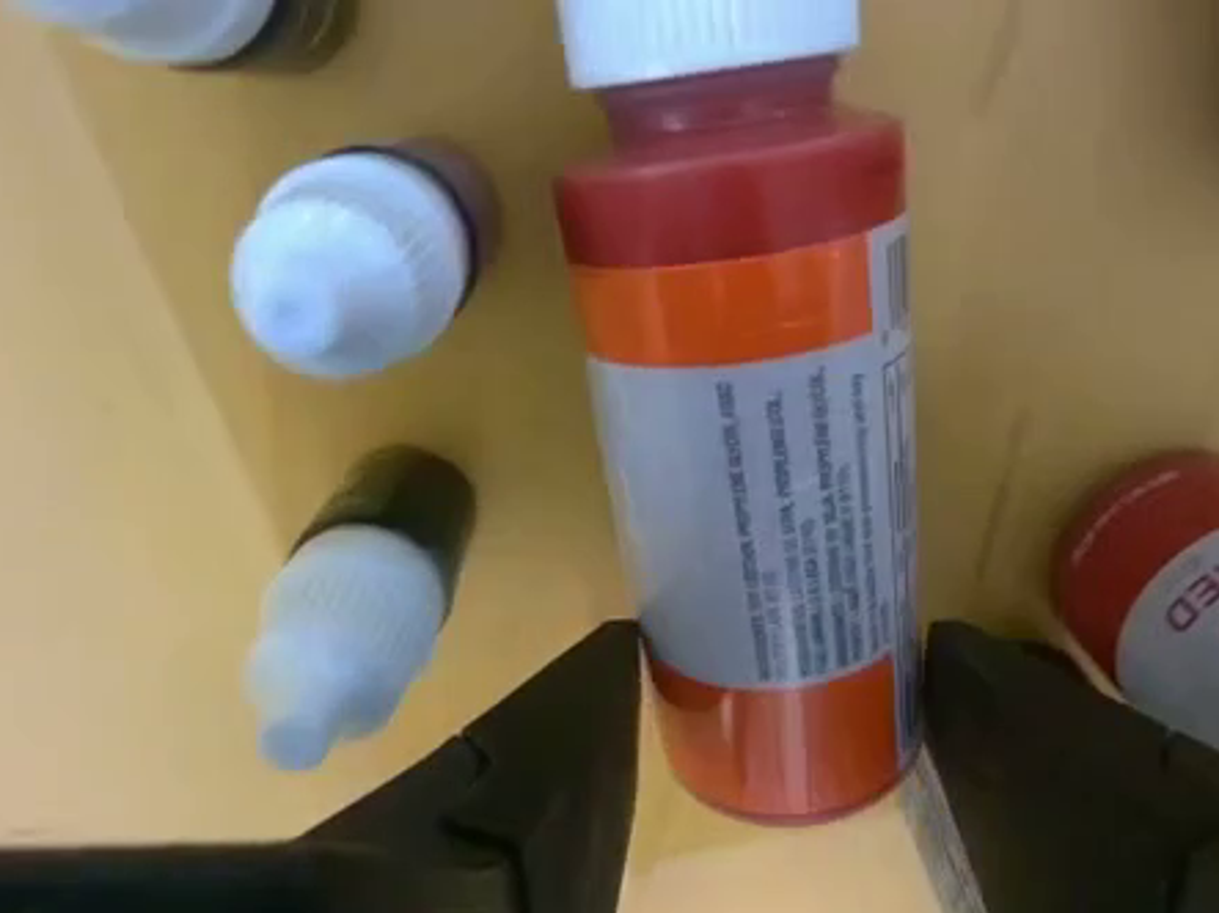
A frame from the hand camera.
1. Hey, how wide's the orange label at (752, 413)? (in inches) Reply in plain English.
The orange label at (752, 413) is approximately 1.1 in in width.
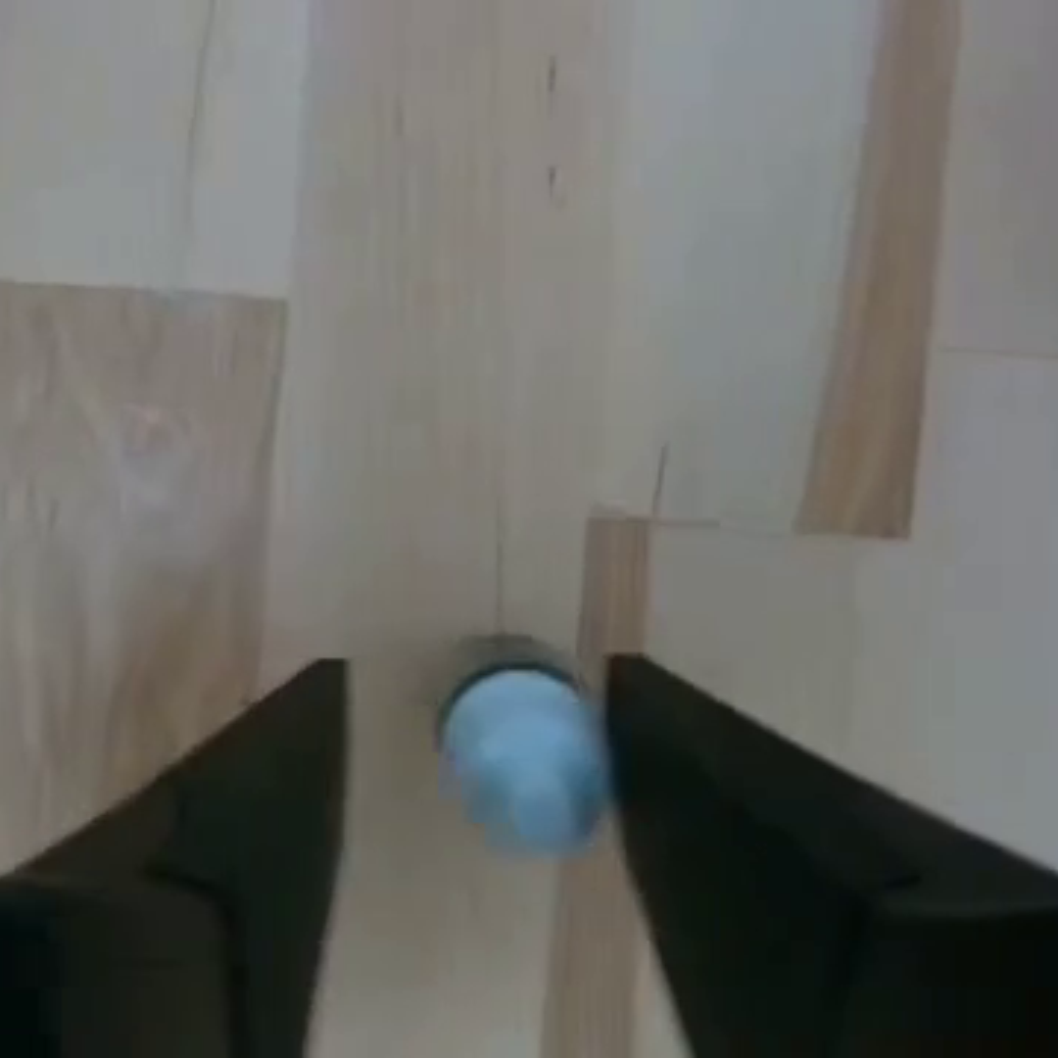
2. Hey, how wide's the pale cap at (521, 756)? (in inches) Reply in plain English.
The pale cap at (521, 756) is approximately 0.6 in in width.
